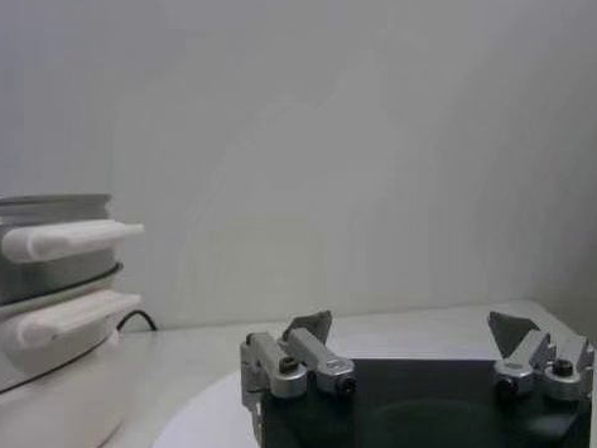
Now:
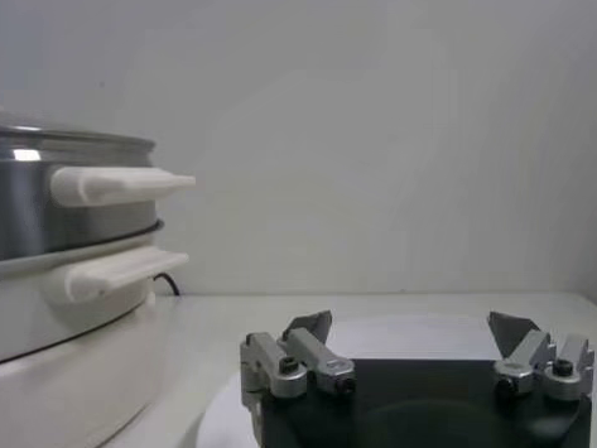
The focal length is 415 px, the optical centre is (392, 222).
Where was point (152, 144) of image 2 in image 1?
[106, 197]
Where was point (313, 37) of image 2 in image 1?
[268, 79]
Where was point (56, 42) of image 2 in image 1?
[27, 98]
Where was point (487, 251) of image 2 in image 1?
[447, 268]
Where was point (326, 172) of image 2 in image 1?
[288, 203]
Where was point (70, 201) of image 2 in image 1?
[20, 258]
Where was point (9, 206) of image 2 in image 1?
out of view
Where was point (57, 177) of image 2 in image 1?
[7, 238]
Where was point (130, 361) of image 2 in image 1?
[91, 397]
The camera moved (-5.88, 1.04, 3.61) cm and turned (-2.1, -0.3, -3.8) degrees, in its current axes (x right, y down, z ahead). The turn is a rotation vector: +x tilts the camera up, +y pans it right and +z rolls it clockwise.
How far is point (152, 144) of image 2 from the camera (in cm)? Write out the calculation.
Match in image 1: (106, 197)
Lens distortion: small
Without the rotation = (106, 197) rotated by (2.1, 0.3, 3.8) degrees = (111, 163)
Parallax in x = 111 - 152 = -41 px
Pixels from centre = 111 - 392 = -281 px
Depth = (focal length × move right - pixels from centre × move ahead) / parallax = (415 × (-5.88) - (-281) × 3.61) / (-41) = (-2440.2 - (-1014.41)) / (-41) = -1425.79 / (-41) = 34.8 cm
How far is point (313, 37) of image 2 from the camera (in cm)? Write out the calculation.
Match in image 1: (268, 79)
Lens distortion: small
Without the rotation = (268, 79) rotated by (2.1, 0.3, 3.8) degrees = (279, 54)
Parallax in x = 279 - 313 = -34 px
Pixels from centre = 279 - 392 = -113 px
Depth = (focal length × move right - pixels from centre × move ahead) / parallax = (415 × (-5.88) - (-113) × 3.61) / (-34) = (-2440.2 - (-407.93)) / (-34) = -2032.27 / (-34) = 59.8 cm
